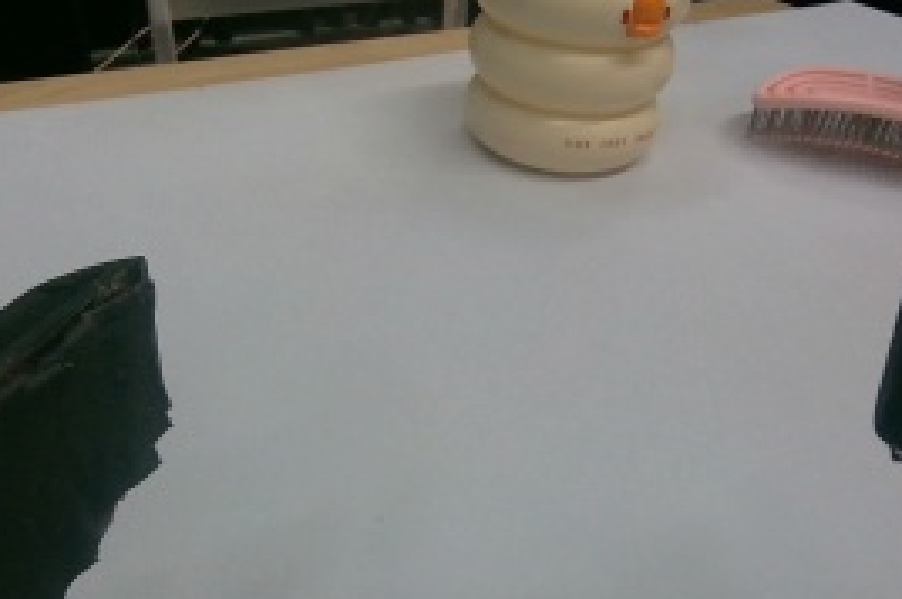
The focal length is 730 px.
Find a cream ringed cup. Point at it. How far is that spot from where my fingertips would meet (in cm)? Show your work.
Where the fingertips would meet: pixel (516, 276), depth ≈ 11.2 cm
Cream ringed cup: pixel (580, 48), depth ≈ 32.7 cm
Forward = object depth − fingertip depth = 32.7 − 11.2 = 21.5 cm
Right of the fingertips ≈ 4.8 cm
Down from the fingertips ≈ -9.8 cm
Total distance = √(forward² + right² + down²) = √(21.5² + 4.8² + (-9.8)²) = 24.1 cm
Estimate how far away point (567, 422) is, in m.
0.23
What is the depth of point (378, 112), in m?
0.41
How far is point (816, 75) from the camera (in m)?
0.41
